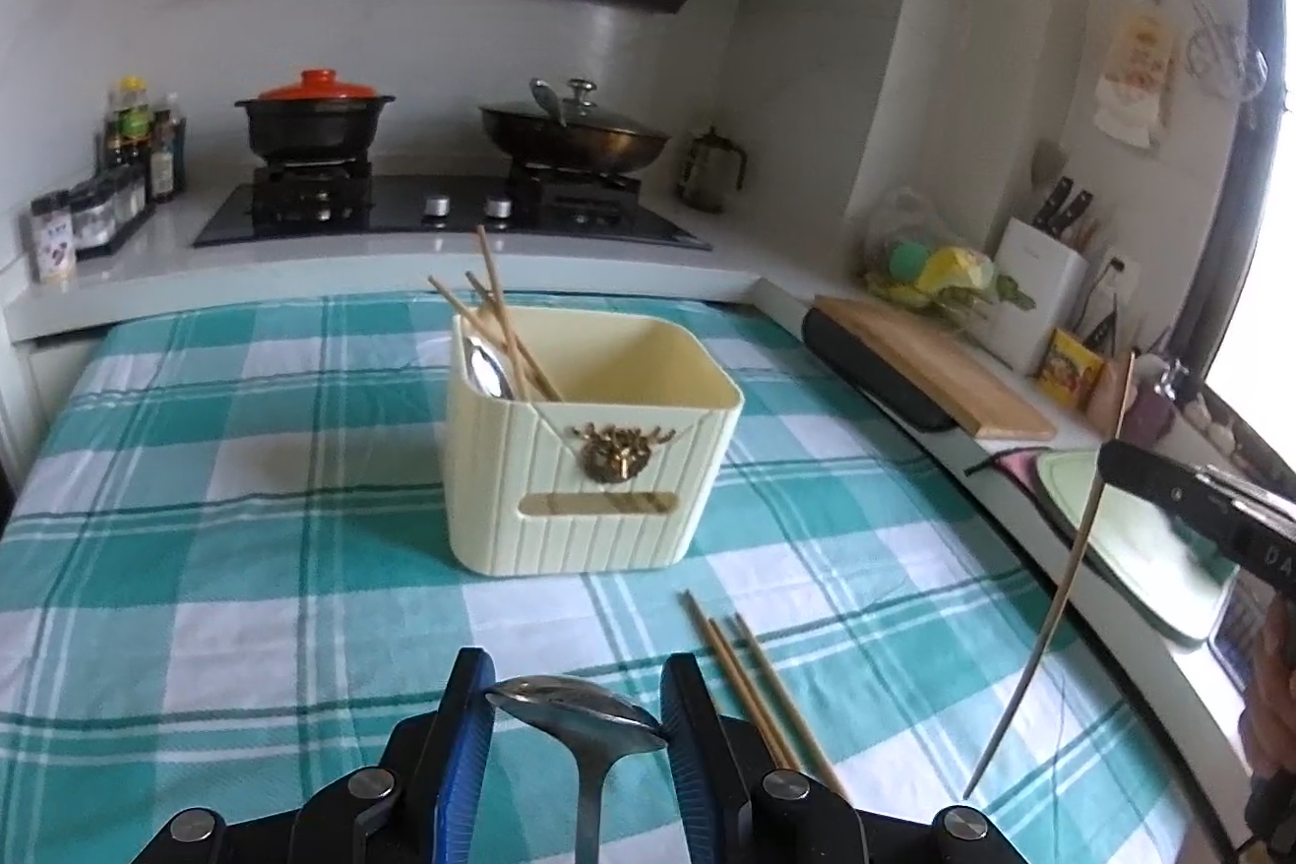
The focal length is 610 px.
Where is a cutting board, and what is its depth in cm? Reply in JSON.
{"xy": [909, 344], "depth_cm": 66.6}
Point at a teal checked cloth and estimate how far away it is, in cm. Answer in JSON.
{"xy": [225, 589], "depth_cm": 32.0}
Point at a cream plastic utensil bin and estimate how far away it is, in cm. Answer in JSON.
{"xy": [531, 500], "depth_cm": 33.9}
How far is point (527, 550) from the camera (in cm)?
36.0
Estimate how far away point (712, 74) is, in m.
1.079
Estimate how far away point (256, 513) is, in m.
0.371
